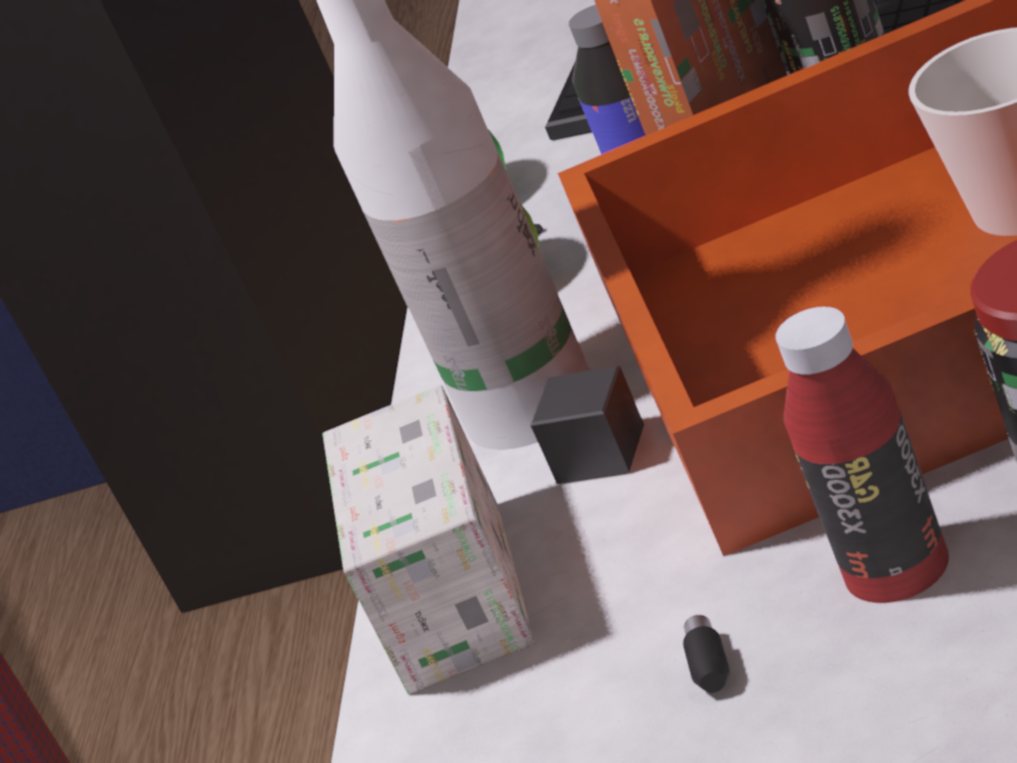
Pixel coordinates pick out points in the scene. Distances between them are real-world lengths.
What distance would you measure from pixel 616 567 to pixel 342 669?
5.437ft

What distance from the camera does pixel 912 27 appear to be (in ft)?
4.311

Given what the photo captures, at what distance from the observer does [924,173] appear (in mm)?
1323

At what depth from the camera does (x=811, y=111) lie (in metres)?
1.319

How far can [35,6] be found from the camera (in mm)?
2513

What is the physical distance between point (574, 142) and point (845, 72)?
26.1 centimetres

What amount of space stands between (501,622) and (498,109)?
59.9 cm

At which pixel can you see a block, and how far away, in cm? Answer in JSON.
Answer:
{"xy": [588, 425], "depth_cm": 117.7}

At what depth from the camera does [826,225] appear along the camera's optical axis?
131.6cm

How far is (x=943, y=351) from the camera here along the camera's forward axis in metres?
1.070

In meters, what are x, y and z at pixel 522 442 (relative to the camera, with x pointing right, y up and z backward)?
(0.008, -0.033, -1.247)

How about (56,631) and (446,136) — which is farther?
(56,631)

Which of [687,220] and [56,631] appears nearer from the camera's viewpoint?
[687,220]

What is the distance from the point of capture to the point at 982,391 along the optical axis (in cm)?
108.4

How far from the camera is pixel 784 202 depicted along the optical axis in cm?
134.4

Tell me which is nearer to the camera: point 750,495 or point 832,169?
point 750,495

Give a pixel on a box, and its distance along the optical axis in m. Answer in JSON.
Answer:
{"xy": [424, 540], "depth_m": 1.066}

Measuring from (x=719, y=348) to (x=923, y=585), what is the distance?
256mm

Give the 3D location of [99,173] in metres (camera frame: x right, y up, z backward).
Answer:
(-0.460, 0.234, -2.622)
